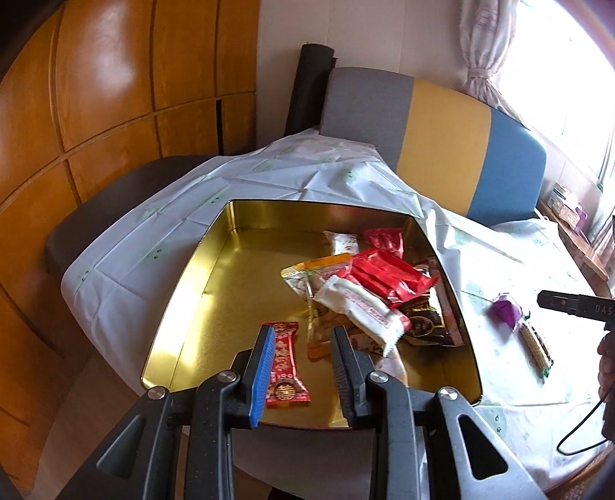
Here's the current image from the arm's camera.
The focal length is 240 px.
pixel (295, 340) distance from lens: 226mm.
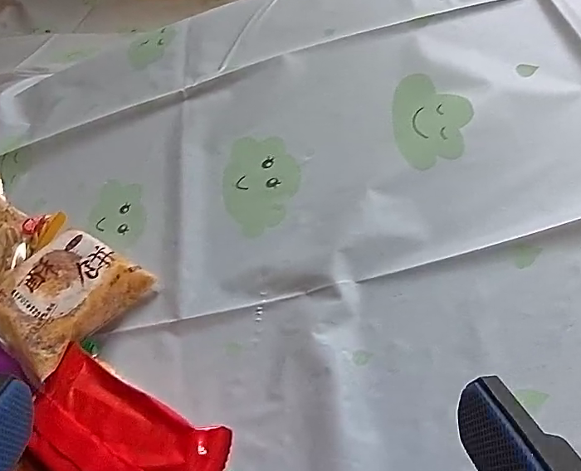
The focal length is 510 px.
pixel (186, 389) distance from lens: 227mm.
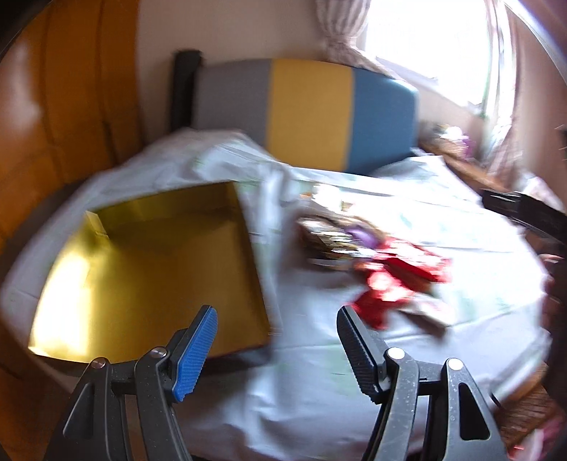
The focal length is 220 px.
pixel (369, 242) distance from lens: 294mm.
